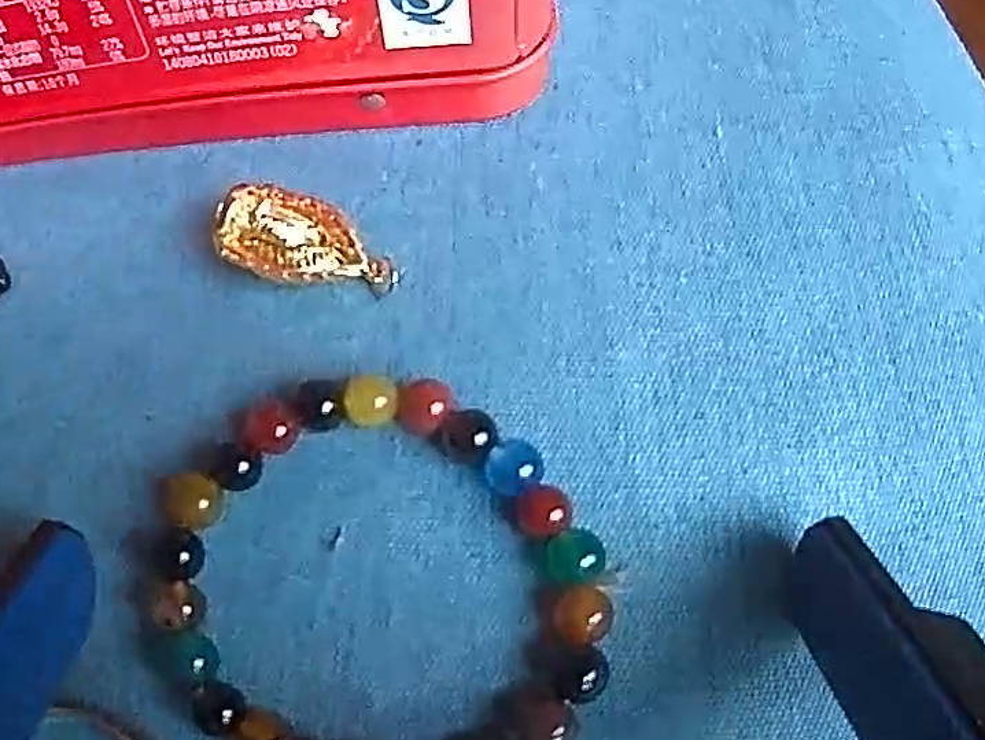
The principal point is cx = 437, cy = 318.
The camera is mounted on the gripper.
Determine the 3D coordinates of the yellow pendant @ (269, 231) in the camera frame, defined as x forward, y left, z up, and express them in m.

(0.135, 0.028, 0.011)

